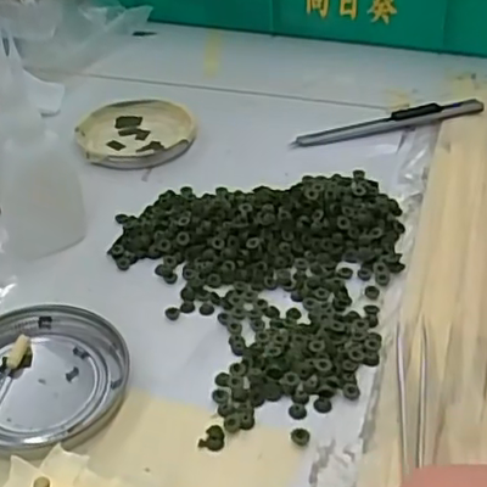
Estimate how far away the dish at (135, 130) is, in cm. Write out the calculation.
Edge pixels: (74, 137), (196, 131)
Actual size: about 8.4 cm
Size in the image = sqrt((196 - 74)^2 + (137 - 131)^2) = 122 px
Focal length: about 720 px
Depth = focal length * actual size / size in the image = 720 * 8.4 / 122 = 49.6 cm
